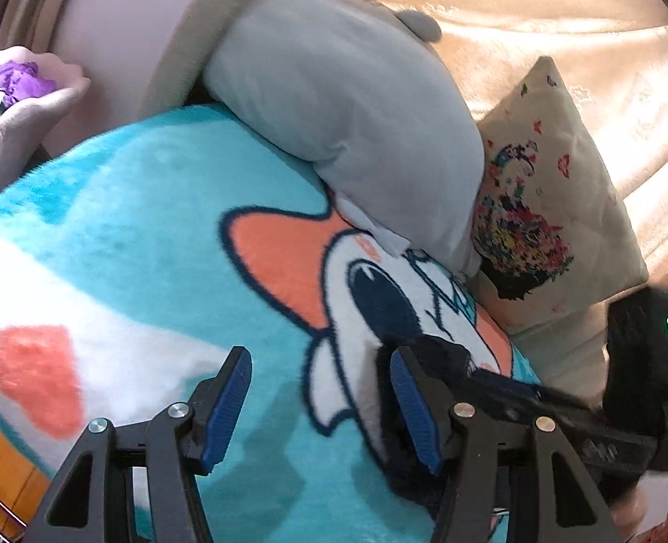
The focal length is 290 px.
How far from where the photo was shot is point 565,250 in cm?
29.9

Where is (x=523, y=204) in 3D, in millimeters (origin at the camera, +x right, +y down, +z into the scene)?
(240, -84, 305)

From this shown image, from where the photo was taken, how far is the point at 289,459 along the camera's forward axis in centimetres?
12.8

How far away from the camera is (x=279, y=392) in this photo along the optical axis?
14.8 centimetres

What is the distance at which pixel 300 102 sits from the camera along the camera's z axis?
0.246 meters

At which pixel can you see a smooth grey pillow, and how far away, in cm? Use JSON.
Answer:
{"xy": [348, 99], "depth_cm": 23.6}

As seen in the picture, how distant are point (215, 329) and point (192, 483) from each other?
0.101 meters

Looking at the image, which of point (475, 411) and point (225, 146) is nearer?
point (475, 411)

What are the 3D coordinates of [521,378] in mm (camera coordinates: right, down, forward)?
(342, 192, 423)

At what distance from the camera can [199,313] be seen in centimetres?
14.2

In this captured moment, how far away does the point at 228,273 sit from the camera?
16.8 cm

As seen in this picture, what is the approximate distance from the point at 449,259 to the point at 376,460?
29.9 cm

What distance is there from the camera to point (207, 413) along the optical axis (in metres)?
0.072

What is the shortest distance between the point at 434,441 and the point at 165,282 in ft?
0.468

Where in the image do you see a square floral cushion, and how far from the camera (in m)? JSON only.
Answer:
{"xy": [548, 204], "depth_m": 0.284}

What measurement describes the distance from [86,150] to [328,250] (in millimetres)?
214

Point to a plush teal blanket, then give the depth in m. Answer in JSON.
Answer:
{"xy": [144, 251], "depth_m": 0.136}

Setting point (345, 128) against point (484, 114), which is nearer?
point (345, 128)

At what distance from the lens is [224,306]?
6.09 inches

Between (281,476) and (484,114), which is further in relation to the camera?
(484,114)
